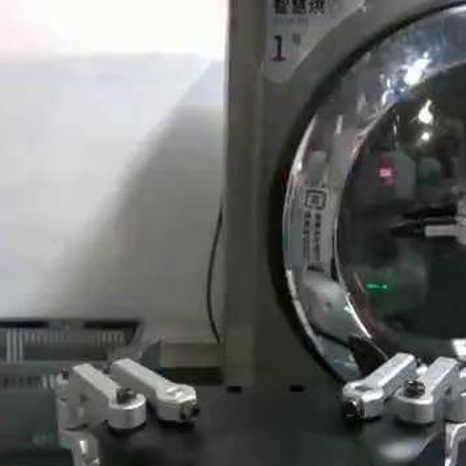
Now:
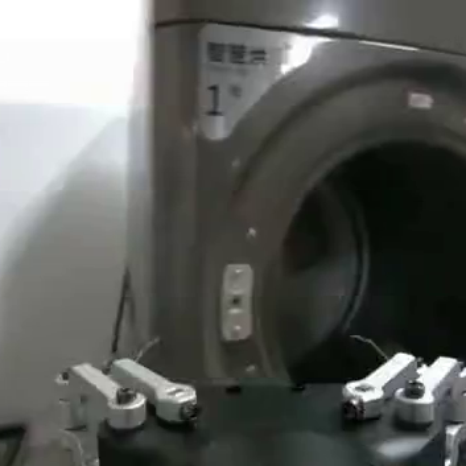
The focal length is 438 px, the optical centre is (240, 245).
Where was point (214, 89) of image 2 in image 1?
[279, 37]
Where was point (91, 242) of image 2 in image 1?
[193, 176]
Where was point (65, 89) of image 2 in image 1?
[171, 36]
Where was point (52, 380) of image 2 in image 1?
[160, 293]
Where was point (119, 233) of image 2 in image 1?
[216, 168]
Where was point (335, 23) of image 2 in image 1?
out of view
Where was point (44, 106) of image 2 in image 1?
[153, 53]
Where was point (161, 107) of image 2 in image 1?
[235, 56]
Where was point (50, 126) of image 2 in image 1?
[159, 71]
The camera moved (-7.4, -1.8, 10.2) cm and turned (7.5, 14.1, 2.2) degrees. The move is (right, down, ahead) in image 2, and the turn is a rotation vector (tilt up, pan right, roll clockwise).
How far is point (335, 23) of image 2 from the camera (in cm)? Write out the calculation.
Match in image 1: out of view, so can't triangulate
Depth by eye ≈ 49.3 cm
